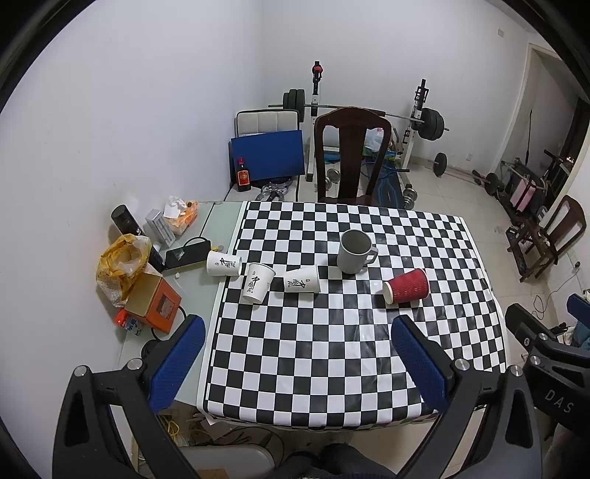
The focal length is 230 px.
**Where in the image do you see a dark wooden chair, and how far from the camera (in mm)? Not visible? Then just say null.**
(350, 155), 1080mm

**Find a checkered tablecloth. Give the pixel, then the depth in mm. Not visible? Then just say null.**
(313, 349), 485mm

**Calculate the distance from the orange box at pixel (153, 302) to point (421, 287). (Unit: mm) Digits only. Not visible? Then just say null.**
636

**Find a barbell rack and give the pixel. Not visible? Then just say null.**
(423, 118)

